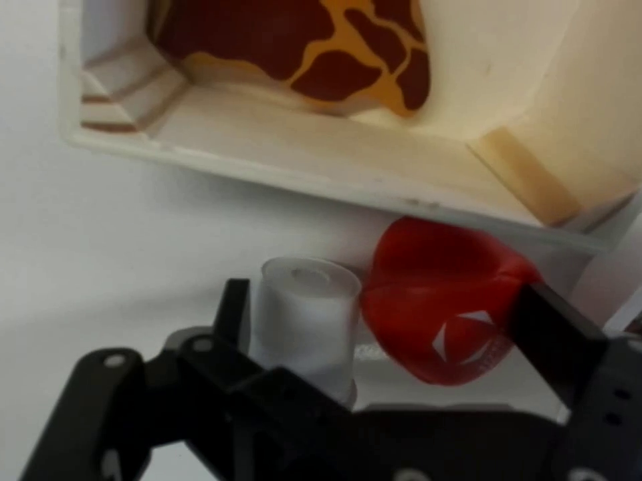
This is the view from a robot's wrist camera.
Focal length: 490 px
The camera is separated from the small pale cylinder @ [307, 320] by 15.2 cm.
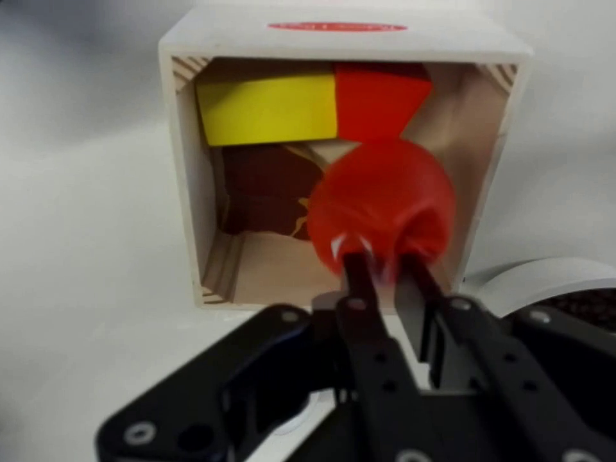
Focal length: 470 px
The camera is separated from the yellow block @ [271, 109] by 20.0 cm.
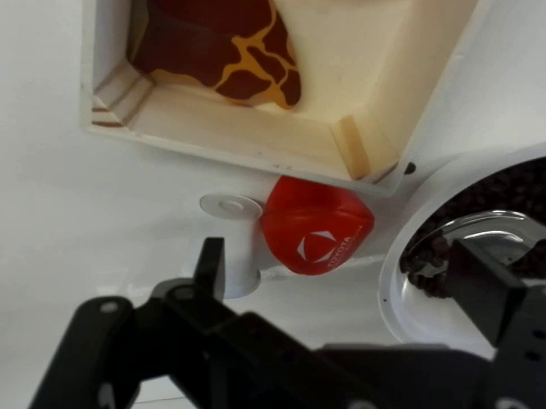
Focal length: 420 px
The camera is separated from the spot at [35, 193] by 24.0 cm.
